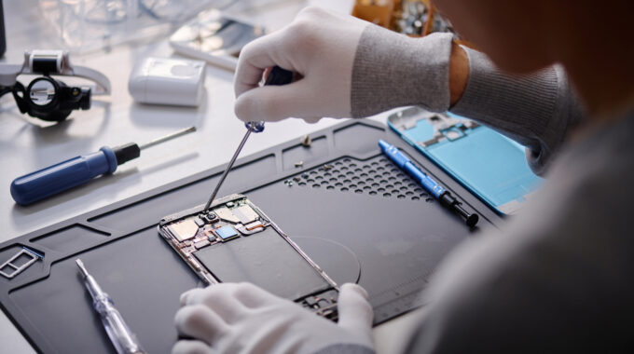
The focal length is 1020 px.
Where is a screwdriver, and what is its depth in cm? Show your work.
Position in the image: (78, 170)
Edges: (11, 196), (194, 127)
Span in pixels = √((194 − 11)² + (196 − 127)²) = 196 px
Real span ≈ 17.2 cm
Distance = focal length × real span ÷ span in pixels = 1020 × 17.2 ÷ 196 = 89.5 cm
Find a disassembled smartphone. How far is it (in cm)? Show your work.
Position in the image: (248, 253)
Edges: (166, 216), (337, 294)
Span in pixels = √((337 − 166)² + (294 − 216)²) = 188 px
Real span ≈ 15.4 cm
Distance = focal length × real span ÷ span in pixels = 1020 × 15.4 ÷ 188 = 83.6 cm
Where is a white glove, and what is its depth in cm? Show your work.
Position in the image: (342, 69)
Edges: (236, 74), (448, 65)
Span in pixels = √((448 − 236)² + (74 − 65)²) = 212 px
Real span ≈ 17.7 cm
Distance = focal length × real span ÷ span in pixels = 1020 × 17.7 ÷ 212 = 85.2 cm
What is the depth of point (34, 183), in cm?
87.8
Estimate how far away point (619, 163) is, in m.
0.593
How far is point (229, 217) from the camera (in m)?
0.865
